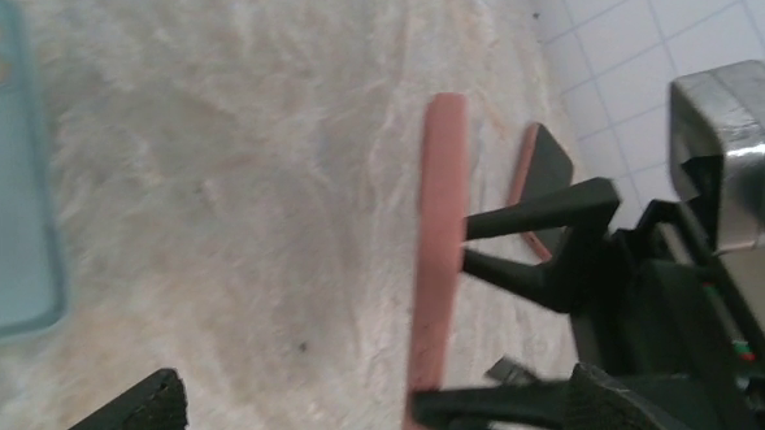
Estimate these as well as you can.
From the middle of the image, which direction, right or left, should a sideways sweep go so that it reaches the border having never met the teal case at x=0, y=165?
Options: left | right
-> right
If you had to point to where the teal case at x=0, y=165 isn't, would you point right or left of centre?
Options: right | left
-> right
